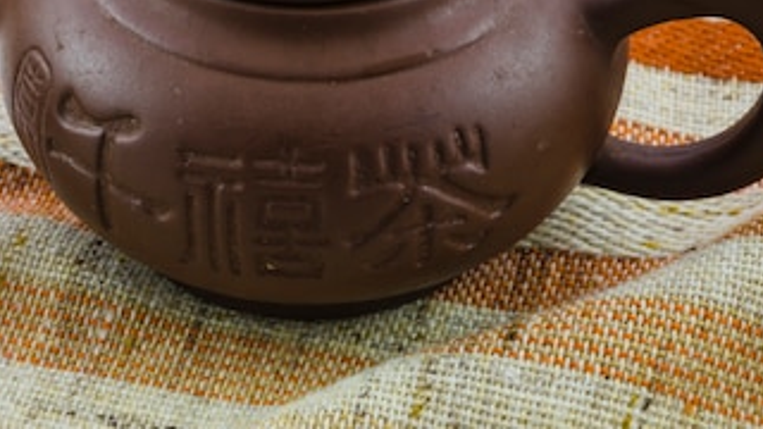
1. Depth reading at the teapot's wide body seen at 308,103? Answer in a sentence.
The teapot's wide body seen at 308,103 lies at roughly 542 mm from the camera.
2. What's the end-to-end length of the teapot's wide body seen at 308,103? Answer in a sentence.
Tip to tip, the teapot's wide body seen at 308,103 measures about 107 mm.
